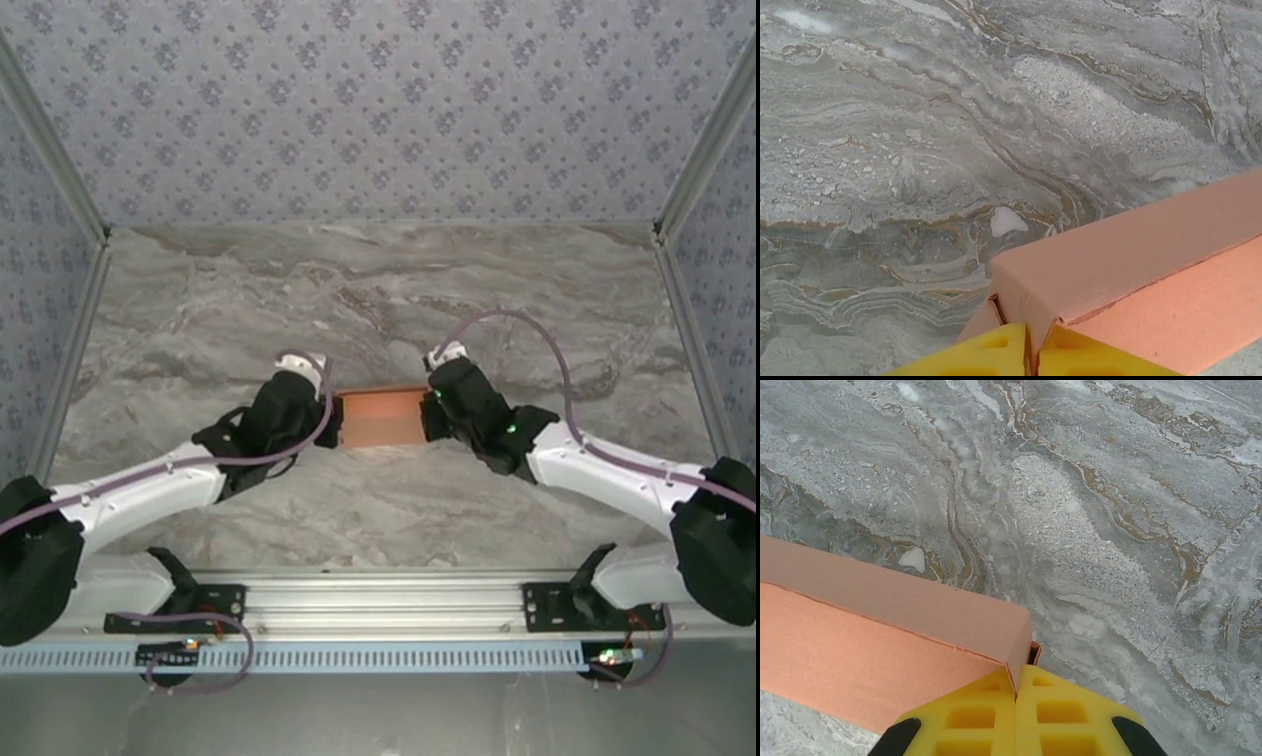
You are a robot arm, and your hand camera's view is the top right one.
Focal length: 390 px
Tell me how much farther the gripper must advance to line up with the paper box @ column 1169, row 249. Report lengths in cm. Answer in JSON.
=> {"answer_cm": 2.0}
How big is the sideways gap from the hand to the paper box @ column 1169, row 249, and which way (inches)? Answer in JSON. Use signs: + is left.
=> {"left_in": -1.5}
